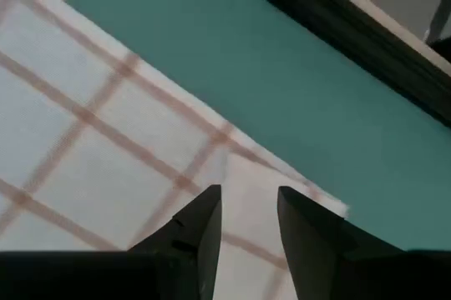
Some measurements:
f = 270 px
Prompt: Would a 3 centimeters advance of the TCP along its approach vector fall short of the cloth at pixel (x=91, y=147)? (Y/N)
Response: Y

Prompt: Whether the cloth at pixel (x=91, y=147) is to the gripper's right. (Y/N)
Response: N

